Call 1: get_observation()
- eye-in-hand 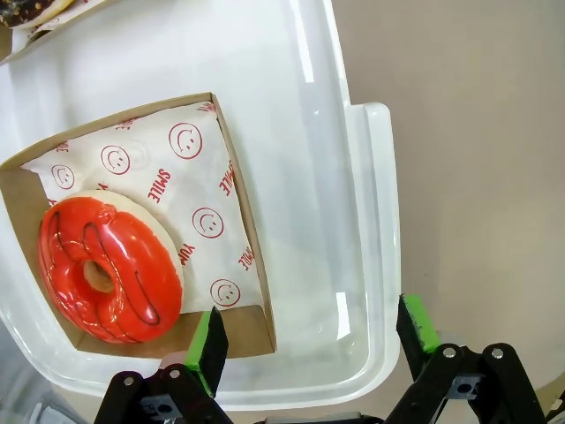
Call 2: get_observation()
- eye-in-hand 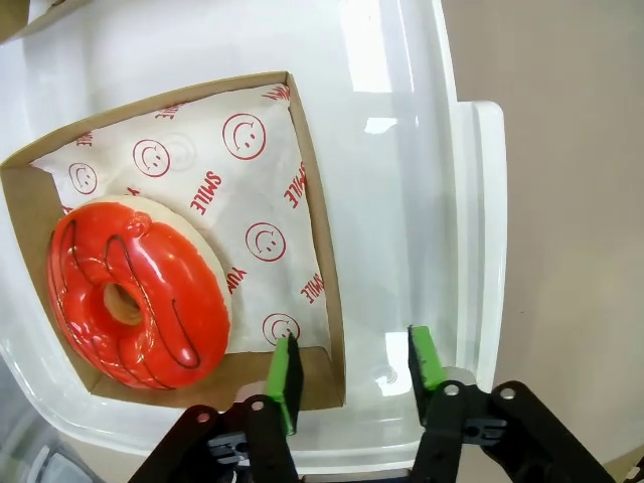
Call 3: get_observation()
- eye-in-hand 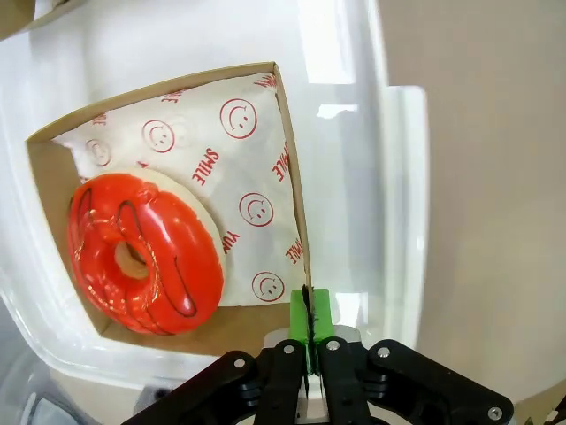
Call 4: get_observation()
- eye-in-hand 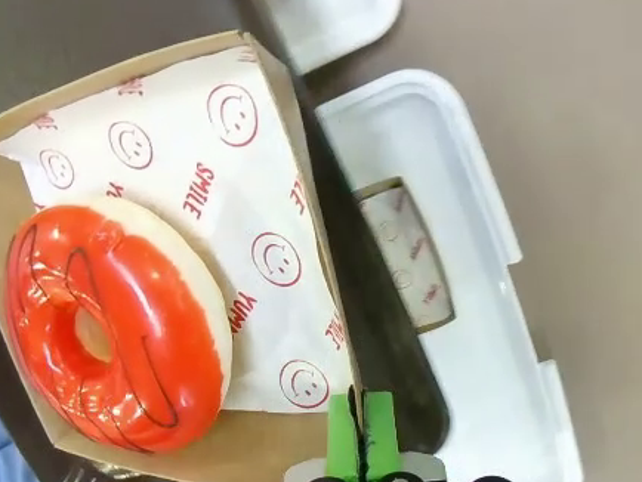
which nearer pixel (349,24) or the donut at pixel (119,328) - the donut at pixel (119,328)
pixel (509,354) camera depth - 45.8 cm
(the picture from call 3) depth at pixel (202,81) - 13.3 cm
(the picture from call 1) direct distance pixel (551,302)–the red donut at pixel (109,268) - 31.6 cm
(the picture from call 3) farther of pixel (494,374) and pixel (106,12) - pixel (494,374)
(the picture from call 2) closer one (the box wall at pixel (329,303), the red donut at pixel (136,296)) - the red donut
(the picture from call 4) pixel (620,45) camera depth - 38.1 cm
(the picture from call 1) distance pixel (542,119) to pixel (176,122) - 21.1 cm
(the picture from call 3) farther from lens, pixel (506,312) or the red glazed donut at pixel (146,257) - pixel (506,312)
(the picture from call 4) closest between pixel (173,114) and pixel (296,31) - pixel (173,114)
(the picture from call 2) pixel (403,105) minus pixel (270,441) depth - 3.8 cm
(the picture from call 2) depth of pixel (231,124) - 13.2 cm
